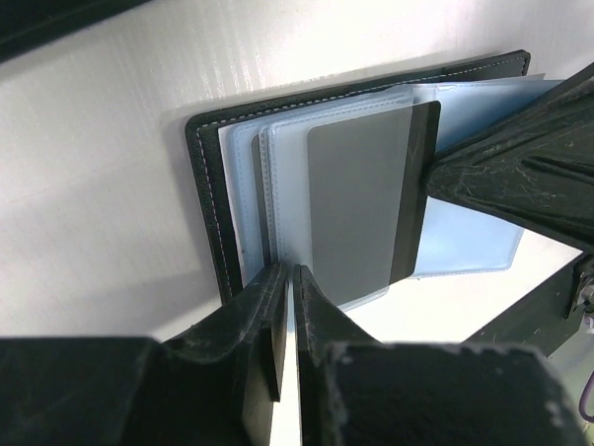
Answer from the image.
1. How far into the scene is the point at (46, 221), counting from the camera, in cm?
about 11.1cm
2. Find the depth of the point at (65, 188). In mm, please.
about 110mm
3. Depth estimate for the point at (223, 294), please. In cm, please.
about 15.0cm
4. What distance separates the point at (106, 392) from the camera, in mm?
about 31mm
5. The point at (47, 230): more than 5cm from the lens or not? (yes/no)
yes
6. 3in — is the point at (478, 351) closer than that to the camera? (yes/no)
yes
